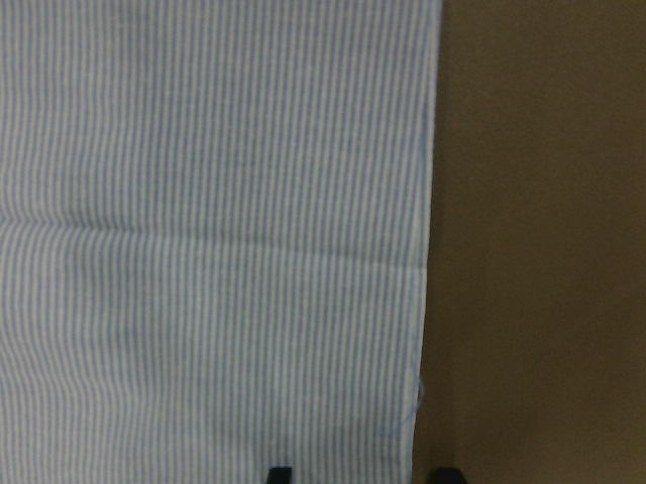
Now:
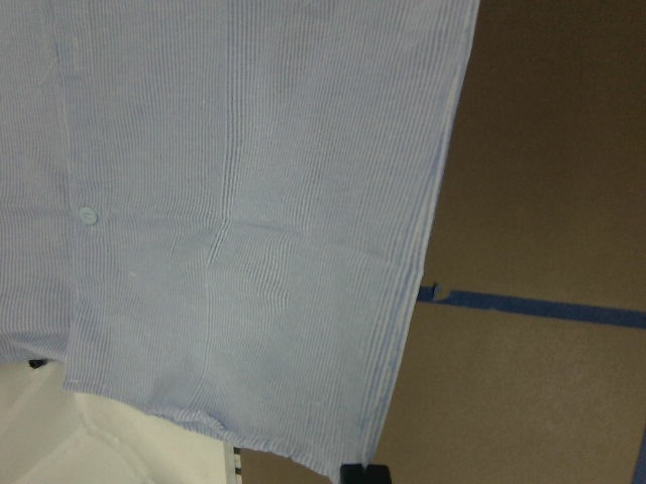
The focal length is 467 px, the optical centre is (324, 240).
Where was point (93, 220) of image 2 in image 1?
out of view
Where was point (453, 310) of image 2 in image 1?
out of view
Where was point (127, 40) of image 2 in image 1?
out of view
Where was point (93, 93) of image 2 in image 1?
out of view
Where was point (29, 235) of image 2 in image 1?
out of view
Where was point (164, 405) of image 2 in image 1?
out of view
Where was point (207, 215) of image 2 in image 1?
out of view
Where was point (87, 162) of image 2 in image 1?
out of view
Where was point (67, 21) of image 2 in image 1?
out of view
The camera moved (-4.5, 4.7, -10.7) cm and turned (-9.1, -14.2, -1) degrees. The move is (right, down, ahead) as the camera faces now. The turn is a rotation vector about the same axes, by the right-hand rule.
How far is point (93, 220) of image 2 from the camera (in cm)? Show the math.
In image 1: out of view, so can't triangulate
Depth by eye ≈ 29.1 cm
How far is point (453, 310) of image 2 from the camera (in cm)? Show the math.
In image 1: out of view, so can't triangulate
Depth by eye ≈ 28.4 cm
